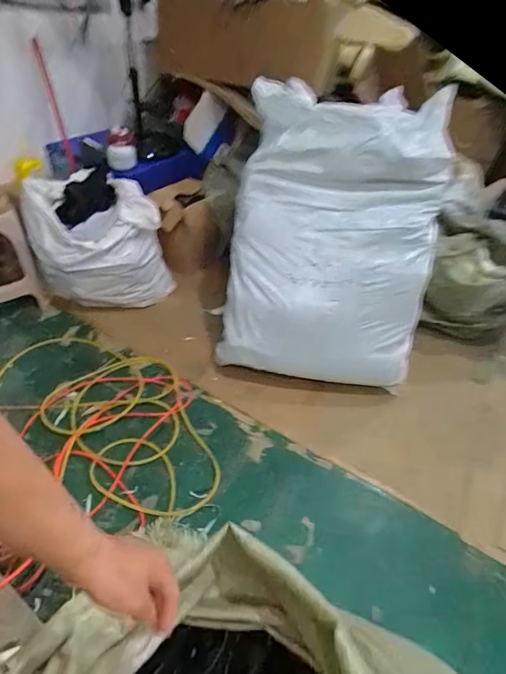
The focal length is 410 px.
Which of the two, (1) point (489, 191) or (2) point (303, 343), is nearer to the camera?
(2) point (303, 343)

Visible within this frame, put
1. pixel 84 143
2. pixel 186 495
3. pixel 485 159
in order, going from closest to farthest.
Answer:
1. pixel 186 495
2. pixel 84 143
3. pixel 485 159

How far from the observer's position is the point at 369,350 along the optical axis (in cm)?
143.5

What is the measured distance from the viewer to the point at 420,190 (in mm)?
1357

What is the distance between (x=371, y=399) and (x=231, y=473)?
0.595 meters

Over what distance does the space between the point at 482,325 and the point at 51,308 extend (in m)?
1.823

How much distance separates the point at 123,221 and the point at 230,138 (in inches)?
30.97

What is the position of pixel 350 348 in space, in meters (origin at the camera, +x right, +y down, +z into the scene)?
(0.347, 0.040, 1.444)

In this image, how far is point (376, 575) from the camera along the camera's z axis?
1.039 metres

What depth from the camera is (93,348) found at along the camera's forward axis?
5.126 feet

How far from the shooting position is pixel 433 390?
5.114 feet

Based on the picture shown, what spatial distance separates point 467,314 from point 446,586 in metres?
1.107

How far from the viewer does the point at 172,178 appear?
2162 millimetres

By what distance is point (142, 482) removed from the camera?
118.1 centimetres

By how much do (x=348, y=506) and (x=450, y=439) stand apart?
46.8cm

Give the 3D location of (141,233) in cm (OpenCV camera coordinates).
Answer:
(-45.3, -42.0, 164.5)

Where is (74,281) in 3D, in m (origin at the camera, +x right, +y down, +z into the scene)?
(-0.694, -0.215, 1.578)

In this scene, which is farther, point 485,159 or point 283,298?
point 485,159

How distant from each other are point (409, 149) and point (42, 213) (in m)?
1.266

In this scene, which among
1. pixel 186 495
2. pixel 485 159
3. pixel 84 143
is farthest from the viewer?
pixel 485 159

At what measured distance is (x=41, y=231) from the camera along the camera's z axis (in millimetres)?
1459

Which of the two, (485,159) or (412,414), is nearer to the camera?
(412,414)

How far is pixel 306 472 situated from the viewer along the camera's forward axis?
125.0 cm
